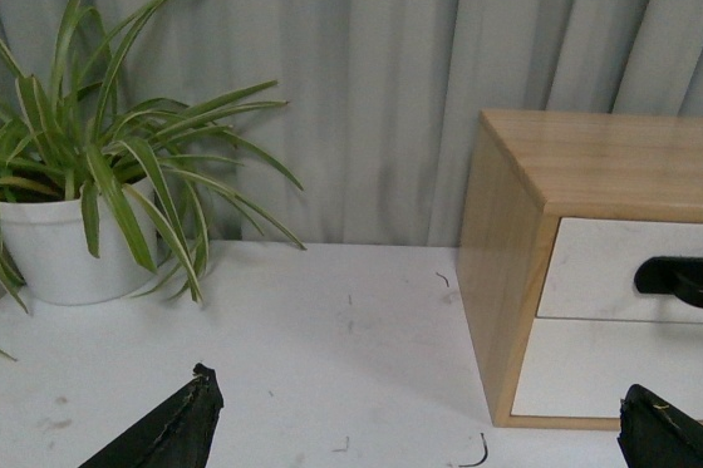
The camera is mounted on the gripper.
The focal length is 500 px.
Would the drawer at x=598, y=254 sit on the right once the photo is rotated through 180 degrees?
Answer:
no
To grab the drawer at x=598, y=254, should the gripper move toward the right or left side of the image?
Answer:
right
